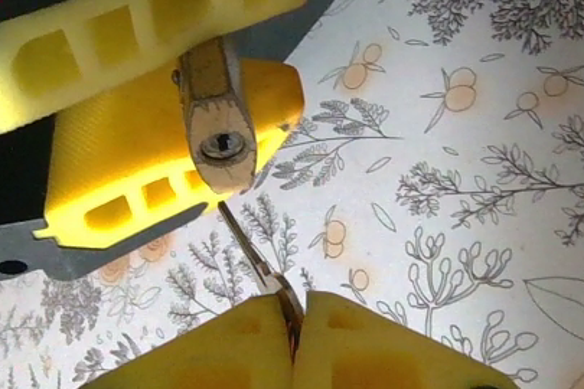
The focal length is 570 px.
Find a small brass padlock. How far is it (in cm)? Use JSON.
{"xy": [218, 120], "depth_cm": 9.9}
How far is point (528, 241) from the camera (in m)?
0.16
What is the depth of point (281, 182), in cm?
23.4
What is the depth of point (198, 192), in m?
0.13
